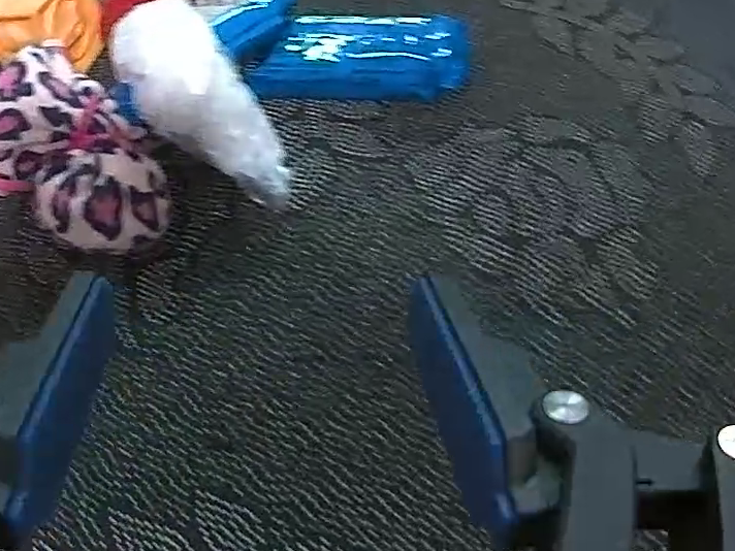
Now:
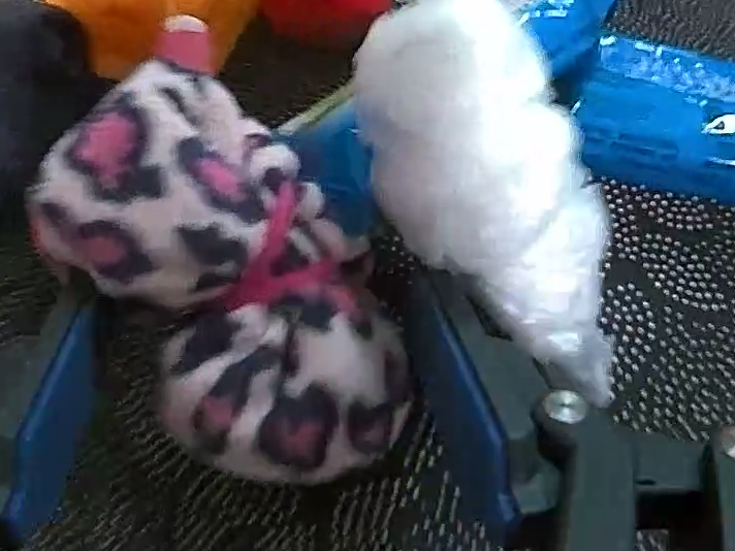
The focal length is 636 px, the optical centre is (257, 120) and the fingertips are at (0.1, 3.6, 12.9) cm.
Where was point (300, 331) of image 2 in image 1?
[100, 156]
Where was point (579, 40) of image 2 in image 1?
[272, 19]
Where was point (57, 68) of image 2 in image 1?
out of view
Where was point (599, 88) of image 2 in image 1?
[286, 44]
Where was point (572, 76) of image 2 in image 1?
[271, 41]
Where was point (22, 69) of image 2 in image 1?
out of view
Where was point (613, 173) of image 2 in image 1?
[302, 92]
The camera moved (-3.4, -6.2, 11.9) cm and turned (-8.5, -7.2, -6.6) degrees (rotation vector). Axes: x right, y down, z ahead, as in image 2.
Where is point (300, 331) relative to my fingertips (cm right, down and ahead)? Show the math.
Match in image 1: (100, 156)
Lens distortion: small
Without the rotation = (100, 156) rotated by (8.5, 7.2, 6.6) degrees = (184, 48)
Shift in y = 48 - 331 = -283 px
Pixels from centre = 48 - 120 = -72 px
Depth = (focal length · move down - pixels from centre · move ahead) / shift = (636 · (-6.2) - (-72) · 11.9) / (-283) = (-3943.2 - (-856.8)) / (-283) = -3086.4 / (-283) = 10.9 cm
Right of the camera ≈ 0.8 cm
Down from the camera ≈ 3.8 cm
From the fingertips = (right, down, depth) - fingertips = (0.8, 3.8, 10.9) - (0.1, 3.6, 12.9) = (0.7, 0.2, -2.0) cm
Is that point where the fingertips would close? yes
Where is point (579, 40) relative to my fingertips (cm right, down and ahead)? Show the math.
Match in image 1: (272, 19)
Lens distortion: too large to triangulate
Depth by eye ≈ 14.8 cm
Right of the camera ≈ 8.3 cm
Down from the camera ≈ -2.1 cm
From the fingertips = (right, down, depth) - fingertips = (8.3, -2.1, 14.8) - (0.1, 3.6, 12.9) = (8.2, -5.7, 1.9) cm
Is that point where the fingertips would close? no
